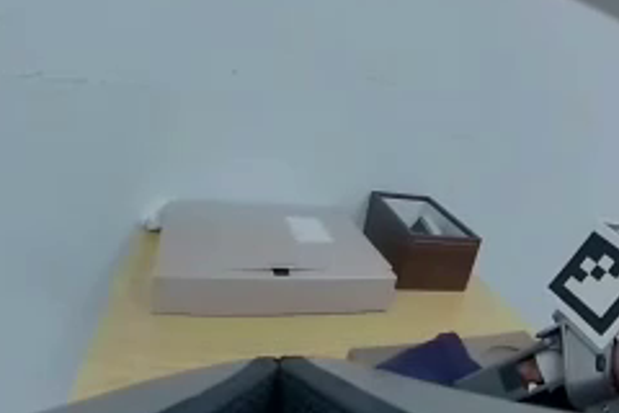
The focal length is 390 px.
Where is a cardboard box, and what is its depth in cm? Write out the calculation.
Position in the image: (230, 256)
Edge pixels: (158, 258), (380, 258)
Size in the image = 380 - 158 = 222 px
True size ≈ 31.1 cm
Depth = focal length × true size / size in the image = 390 × 31.1 / 222 = 54.6 cm
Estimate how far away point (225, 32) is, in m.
0.63
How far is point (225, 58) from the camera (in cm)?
64.1
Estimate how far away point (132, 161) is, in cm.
66.5
